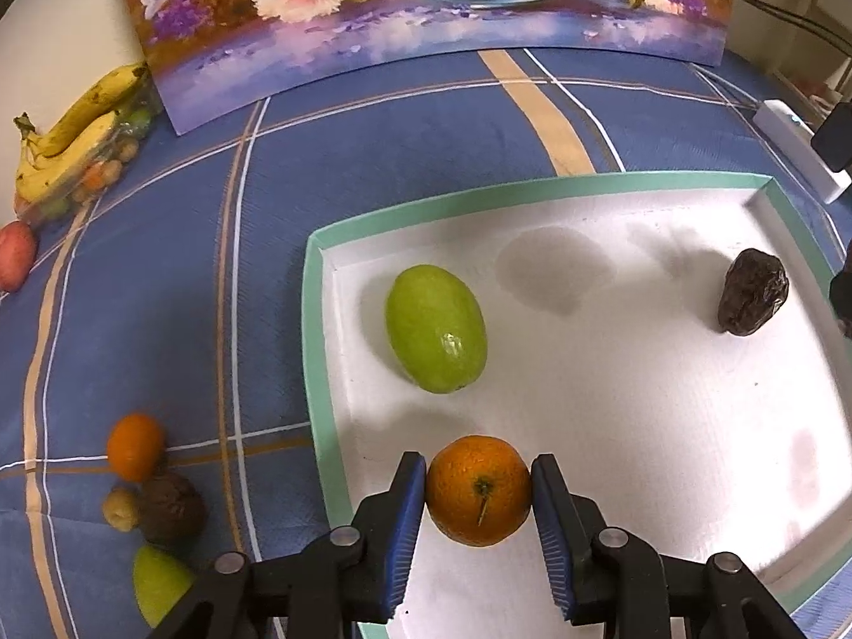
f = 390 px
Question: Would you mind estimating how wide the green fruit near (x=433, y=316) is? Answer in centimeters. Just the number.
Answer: 3.5

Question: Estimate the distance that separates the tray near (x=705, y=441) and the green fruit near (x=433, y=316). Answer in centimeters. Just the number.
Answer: 13.6

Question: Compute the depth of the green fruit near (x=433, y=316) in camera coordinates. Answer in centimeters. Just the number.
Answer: 13.8

